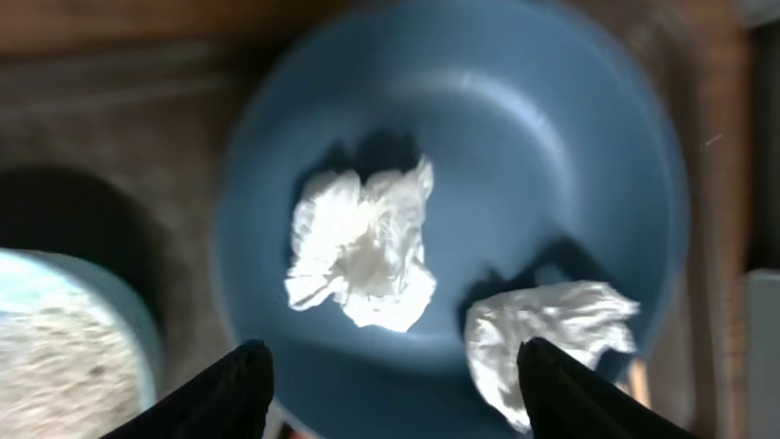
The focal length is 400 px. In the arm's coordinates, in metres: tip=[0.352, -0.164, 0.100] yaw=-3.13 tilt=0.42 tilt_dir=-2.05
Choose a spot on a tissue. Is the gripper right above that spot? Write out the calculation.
Tissue: pixel (358, 250)
Going straight down, the gripper lands at: (353, 282)
Offset right in the image ≈ 0.002 m
Offset up in the image ≈ 0.014 m
Image right, in the arm's axes = (cos(yaw), sin(yaw)) = (cos(-3.13), sin(-3.13)) = (-1.000, -0.012)
Image up, in the arm's axes = (-sin(yaw), cos(yaw)) = (0.012, -1.000)
Move = offset right × image right + offset up × image up = 0.002 × (-1.000, -0.012) + 0.014 × (0.012, -1.000) = (-0.002, -0.014) m
Target = tip + move = (0.352, -0.164) + (-0.002, -0.014) = (0.350, -0.178) m
Length of the move = √((-0.002)² + (-0.014)²) = 0.014 m
Lined up (within 0.02 m)? 0.014 < 0.02, so yes
